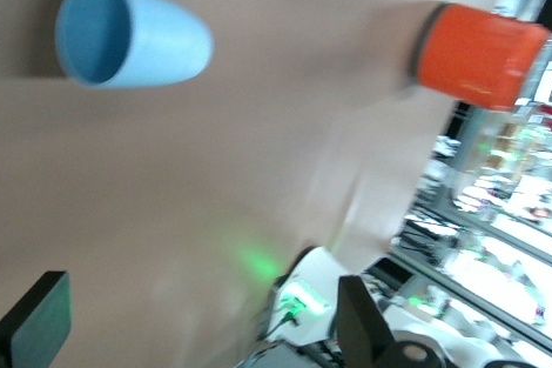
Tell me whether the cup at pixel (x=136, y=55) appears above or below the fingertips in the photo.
above
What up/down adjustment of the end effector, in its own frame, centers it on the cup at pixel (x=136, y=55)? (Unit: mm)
up: 98 mm
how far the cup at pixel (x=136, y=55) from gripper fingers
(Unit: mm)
182 mm
